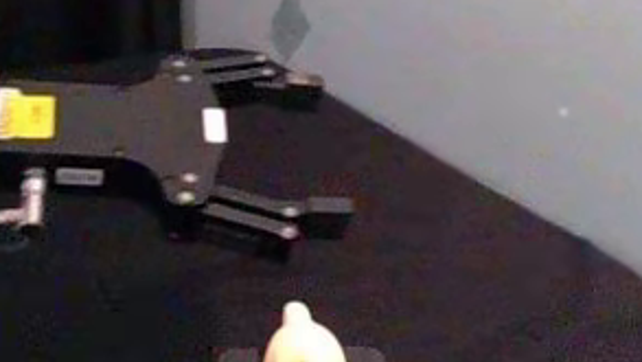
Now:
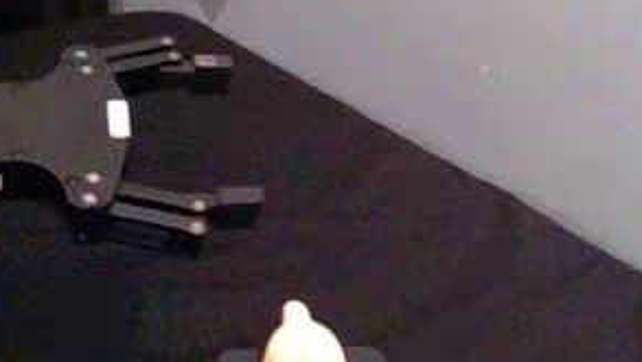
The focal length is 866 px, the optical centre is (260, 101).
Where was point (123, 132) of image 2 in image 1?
[219, 138]
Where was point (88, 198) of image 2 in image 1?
[184, 196]
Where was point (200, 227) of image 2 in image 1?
[291, 231]
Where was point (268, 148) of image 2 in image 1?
[340, 180]
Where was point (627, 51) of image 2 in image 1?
out of view
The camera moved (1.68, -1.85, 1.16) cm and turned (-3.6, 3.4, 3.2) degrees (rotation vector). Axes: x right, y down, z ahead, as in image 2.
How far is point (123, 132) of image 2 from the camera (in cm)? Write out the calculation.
Same point in image 1: (219, 138)
Lens distortion: small
Without the rotation = (219, 138) rotated by (3.6, -3.4, -3.2) degrees = (168, 87)
Shift in x = 168 − 123 = 45 px
Pixels from centre = 168 − 260 = -92 px
Depth = (focal length × move right − pixels from centre × move ahead) ÷ shift = (866 × 1.68 − (-92) × 1.16) ÷ 45 = (1454.88 − (-106.72)) ÷ 45 = 1561.6 ÷ 45 = 34.7 cm
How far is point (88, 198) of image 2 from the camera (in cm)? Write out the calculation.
Same point in image 1: (184, 196)
Lens distortion: small
Without the rotation = (184, 196) rotated by (3.6, -3.4, -3.2) degrees = (136, 147)
Shift in y = 147 − 198 = -51 px
Pixels from centre = 147 − 101 = 46 px
Depth = (focal length × move down − pixels from centre × move ahead) ÷ shift = (866 × (-1.85) − 46 × 1.16) ÷ (-51) = (-1602.1 − 53.36) ÷ (-51) = -1655.46 ÷ (-51) = 32.5 cm
